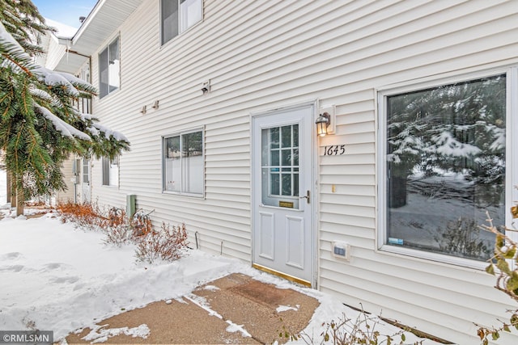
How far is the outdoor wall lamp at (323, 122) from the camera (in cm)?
316.0
